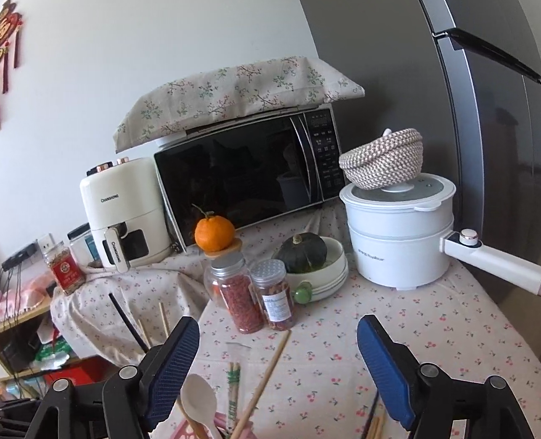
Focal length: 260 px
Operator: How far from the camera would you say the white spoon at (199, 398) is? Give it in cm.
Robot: 19.6 centimeters
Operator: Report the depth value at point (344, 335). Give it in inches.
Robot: 15.1 inches
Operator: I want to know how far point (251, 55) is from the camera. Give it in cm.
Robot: 82.5 centimeters
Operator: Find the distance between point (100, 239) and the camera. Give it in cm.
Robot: 59.9 centimeters
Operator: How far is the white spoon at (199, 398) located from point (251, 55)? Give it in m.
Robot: 1.005 meters
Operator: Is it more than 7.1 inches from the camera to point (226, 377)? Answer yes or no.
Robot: yes
